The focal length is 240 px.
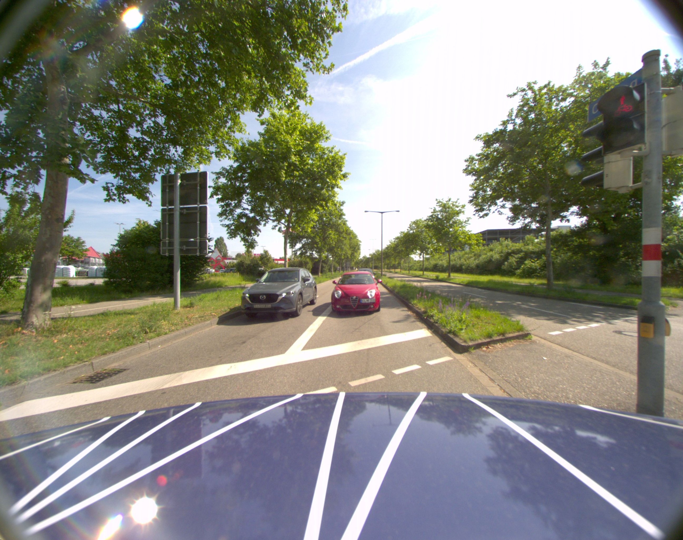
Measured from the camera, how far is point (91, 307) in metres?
10.3

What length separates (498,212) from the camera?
1931 cm

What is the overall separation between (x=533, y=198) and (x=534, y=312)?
13.5 meters

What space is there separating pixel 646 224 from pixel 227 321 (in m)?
32.2

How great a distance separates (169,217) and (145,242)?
9857 mm

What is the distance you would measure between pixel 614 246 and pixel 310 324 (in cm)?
2947

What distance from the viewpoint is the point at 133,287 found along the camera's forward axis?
14.4 meters

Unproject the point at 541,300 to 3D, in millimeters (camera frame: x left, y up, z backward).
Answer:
(-11119, -1565, -13436)

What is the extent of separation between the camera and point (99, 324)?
6.22 metres

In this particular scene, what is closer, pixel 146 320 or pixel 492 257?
pixel 146 320

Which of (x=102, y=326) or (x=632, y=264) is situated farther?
(x=632, y=264)

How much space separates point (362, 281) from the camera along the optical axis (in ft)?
33.8

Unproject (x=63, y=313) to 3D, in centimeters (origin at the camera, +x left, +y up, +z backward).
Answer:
(574, -83, -493)

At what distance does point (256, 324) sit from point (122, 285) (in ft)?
39.7

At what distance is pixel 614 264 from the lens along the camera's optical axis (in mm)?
21622

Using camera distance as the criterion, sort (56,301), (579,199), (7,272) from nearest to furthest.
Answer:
(7,272)
(56,301)
(579,199)

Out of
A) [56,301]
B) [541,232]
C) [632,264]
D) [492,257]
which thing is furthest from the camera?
[492,257]

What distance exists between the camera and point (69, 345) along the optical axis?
4809mm

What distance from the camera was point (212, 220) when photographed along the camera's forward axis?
29.3ft

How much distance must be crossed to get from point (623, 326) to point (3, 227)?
69.6 ft

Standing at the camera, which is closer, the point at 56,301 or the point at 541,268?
the point at 56,301

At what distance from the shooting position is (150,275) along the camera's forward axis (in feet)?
48.6

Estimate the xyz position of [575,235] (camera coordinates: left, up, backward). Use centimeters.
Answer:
(-1877, 296, -1932)
